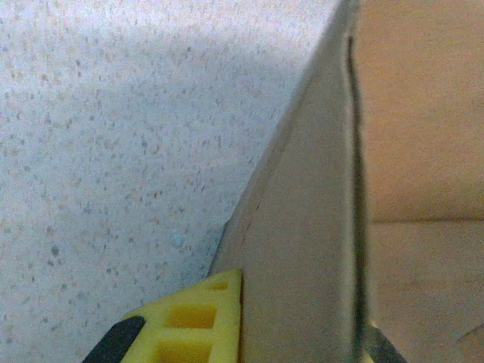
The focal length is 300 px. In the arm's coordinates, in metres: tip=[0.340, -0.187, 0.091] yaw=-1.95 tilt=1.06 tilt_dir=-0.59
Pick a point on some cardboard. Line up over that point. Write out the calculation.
Cardboard: at (295, 237)
Spot straight below the gripper: (245, 289)
Error right in the image: about -0.006 m, after correcting for the viewing angle (in raw pixels, the point is right of the landing spot)
Error up in the image: about 0.001 m
Image right, in the arm's axes = (cos(yaw), sin(yaw)) = (cos(-1.95), sin(-1.95)) = (-0.370, -0.929)
Image up, in the arm's axes = (-sin(yaw), cos(yaw)) = (0.929, -0.370)
Move = error right * image right + error up * image up = -0.006 * (-0.370, -0.929) + 0.001 * (0.929, -0.370) = (0.003, 0.005) m
Target = tip + move = (0.340, -0.187) + (0.003, 0.005) = (0.343, -0.182) m
Length of the move = sqrt(0.003^2 + 0.005^2) = 0.006 m
Already lined up (within 0.02 m)? 0.006 < 0.02, so yes
